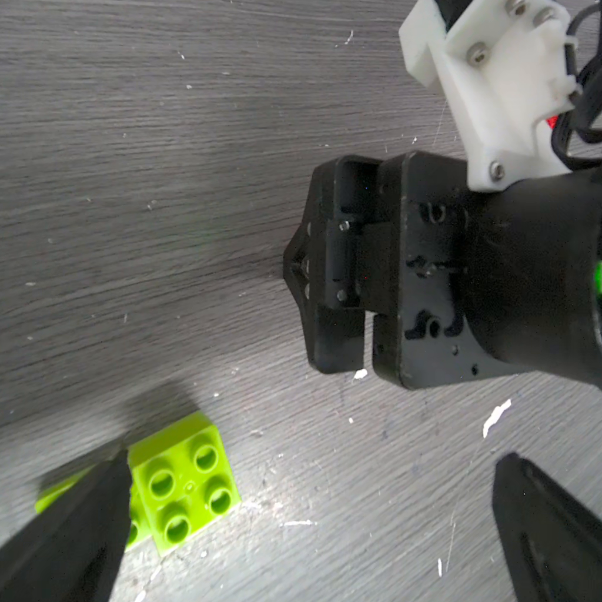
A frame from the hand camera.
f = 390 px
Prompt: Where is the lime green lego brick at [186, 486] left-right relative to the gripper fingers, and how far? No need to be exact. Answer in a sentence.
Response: Laterally, the lime green lego brick at [186, 486] lies away from the gripper tips by 0.04 meters to the left.

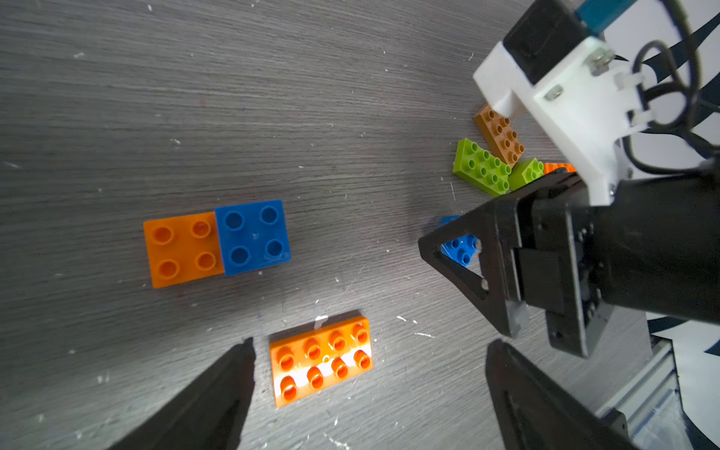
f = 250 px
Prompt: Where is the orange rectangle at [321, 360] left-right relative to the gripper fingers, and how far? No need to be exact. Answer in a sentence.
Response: Laterally, the orange rectangle at [321, 360] lies away from the gripper tips by 0.03 meters to the left.

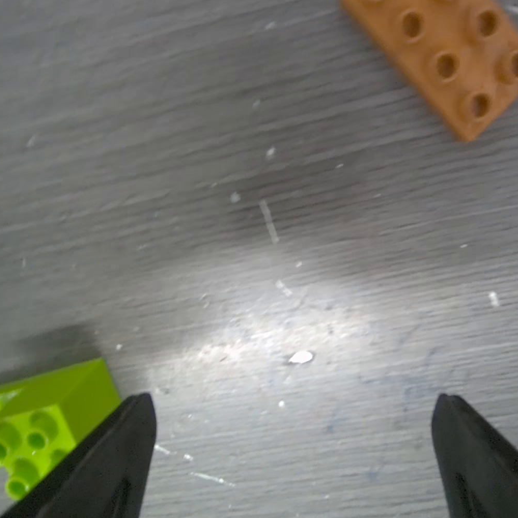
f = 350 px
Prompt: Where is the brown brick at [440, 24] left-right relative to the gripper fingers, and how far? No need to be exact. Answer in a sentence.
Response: Laterally, the brown brick at [440, 24] lies away from the gripper tips by 0.04 meters to the right.

